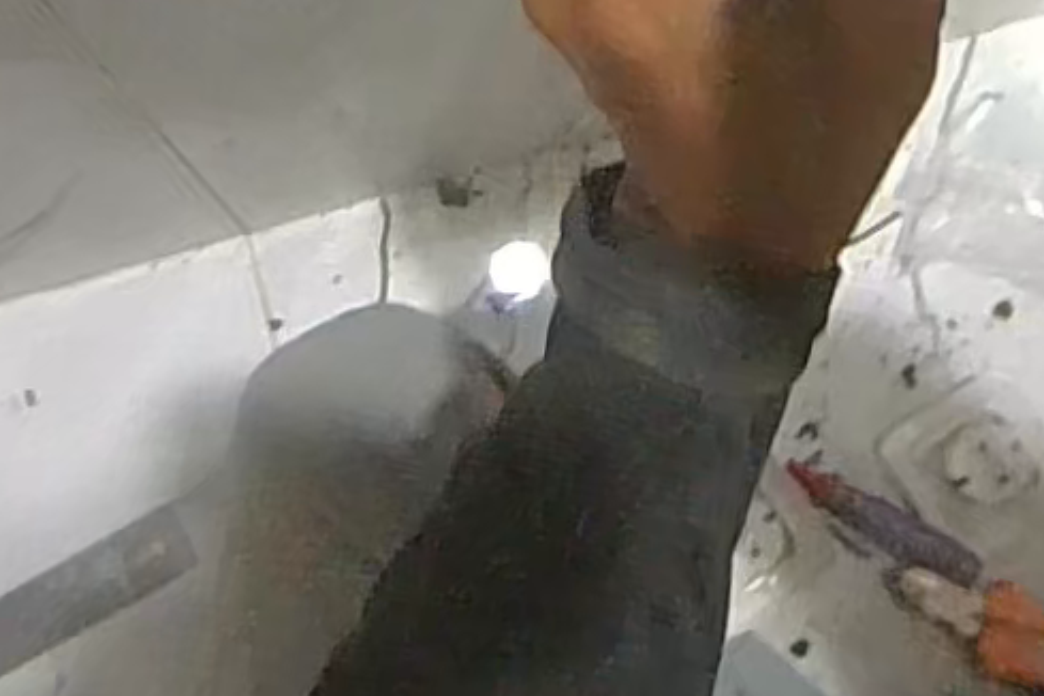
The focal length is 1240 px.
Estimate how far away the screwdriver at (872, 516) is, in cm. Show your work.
Edges: (786, 470), (980, 582)
Real size parallel to the image plane ~ 11.9 cm
Size in pixels = sqrt((980 - 786)**2 + (582 - 470)**2) = 224 px
Distance = focal length * real size / size in pixels = 1240 * 11.9 / 224 = 65.9 cm
